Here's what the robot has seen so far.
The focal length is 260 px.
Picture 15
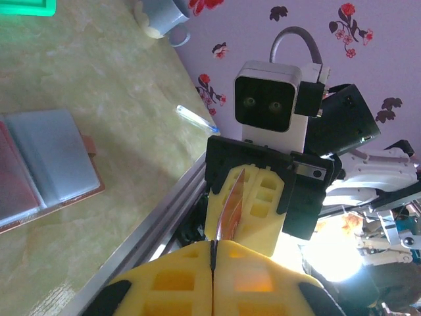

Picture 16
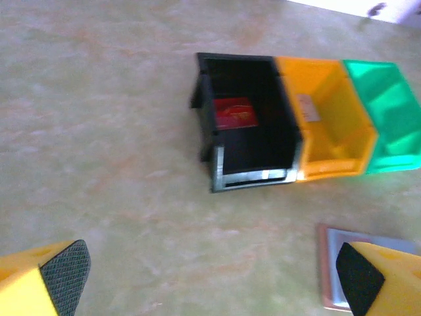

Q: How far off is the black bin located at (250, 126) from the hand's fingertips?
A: About 32.6 cm.
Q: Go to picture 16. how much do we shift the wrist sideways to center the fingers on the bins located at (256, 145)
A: Looks like 6.4 cm to the right.
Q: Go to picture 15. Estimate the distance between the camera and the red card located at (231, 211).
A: Its depth is about 14.6 cm.
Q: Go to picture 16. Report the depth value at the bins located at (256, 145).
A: That's 39.4 cm.
